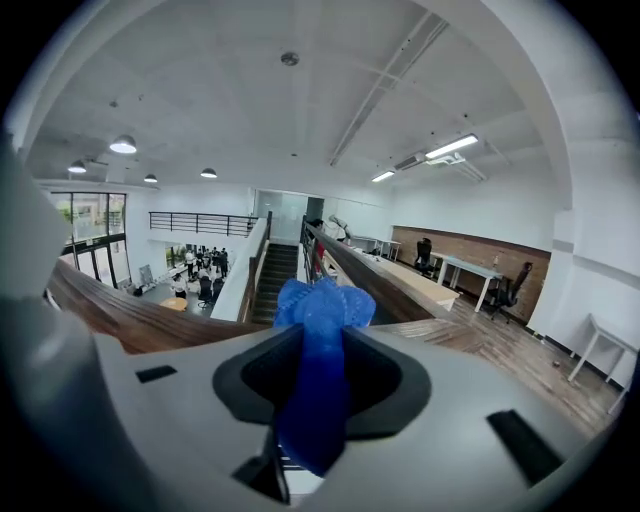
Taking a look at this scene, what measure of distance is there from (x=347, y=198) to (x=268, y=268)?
4.12m

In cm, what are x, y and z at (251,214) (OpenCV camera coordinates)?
(-321.1, -169.6, 652.4)

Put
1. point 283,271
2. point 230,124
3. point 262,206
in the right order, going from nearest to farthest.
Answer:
point 230,124 → point 283,271 → point 262,206

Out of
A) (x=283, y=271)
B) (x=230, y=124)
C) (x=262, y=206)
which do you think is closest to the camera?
(x=230, y=124)

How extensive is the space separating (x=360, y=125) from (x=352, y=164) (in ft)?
8.42

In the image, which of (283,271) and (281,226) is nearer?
(283,271)

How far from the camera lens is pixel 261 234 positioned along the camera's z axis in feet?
16.55

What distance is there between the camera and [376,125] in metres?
2.69

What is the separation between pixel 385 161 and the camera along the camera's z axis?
432.7 centimetres

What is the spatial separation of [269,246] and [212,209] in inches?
122.05

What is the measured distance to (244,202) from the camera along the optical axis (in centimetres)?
573.8

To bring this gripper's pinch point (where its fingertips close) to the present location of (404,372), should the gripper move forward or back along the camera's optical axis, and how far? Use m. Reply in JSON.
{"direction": "back", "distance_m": 0.038}

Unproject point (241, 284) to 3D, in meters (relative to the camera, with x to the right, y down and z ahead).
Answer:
(-1.961, 0.831, 3.431)

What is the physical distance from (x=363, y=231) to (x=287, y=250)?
329.7 cm

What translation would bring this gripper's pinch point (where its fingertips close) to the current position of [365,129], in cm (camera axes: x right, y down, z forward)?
(107.8, -296.4, 284.4)

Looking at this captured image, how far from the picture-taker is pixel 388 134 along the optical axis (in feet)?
9.51

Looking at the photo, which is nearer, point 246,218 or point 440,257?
point 440,257

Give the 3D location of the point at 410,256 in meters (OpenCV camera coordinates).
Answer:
(3.213, 0.197, 4.925)

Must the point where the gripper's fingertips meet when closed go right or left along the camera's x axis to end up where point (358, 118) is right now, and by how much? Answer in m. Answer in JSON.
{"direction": "right", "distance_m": 0.805}

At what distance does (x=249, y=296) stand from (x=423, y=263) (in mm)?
4720

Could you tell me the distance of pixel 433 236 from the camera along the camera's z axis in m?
3.97

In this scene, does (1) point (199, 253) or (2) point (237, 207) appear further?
(1) point (199, 253)

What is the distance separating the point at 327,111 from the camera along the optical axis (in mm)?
2636

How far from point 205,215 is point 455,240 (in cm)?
885.8

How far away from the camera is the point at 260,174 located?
17.309 ft

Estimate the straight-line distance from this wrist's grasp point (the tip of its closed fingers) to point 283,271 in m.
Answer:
5.25

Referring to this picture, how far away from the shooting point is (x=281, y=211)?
7511 mm
